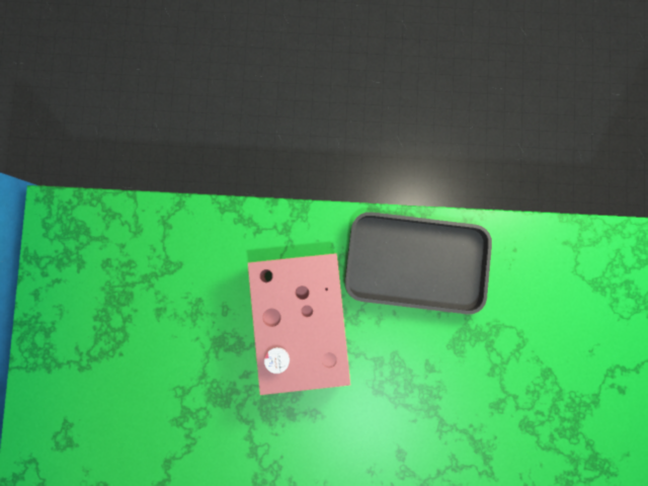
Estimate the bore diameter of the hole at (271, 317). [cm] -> 2.9
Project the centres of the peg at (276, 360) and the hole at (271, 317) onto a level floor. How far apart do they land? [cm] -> 6.6
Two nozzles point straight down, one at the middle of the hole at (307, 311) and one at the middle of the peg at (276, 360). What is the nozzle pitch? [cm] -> 8.9
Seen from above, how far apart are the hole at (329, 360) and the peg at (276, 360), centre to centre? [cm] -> 8.2
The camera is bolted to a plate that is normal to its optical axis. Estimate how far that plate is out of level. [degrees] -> 5
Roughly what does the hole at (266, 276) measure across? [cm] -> 2.2
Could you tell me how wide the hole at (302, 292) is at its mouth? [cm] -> 2.3
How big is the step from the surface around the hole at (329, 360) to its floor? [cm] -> 0.5
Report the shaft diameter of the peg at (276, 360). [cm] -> 3.8
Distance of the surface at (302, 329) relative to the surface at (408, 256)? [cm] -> 22.6
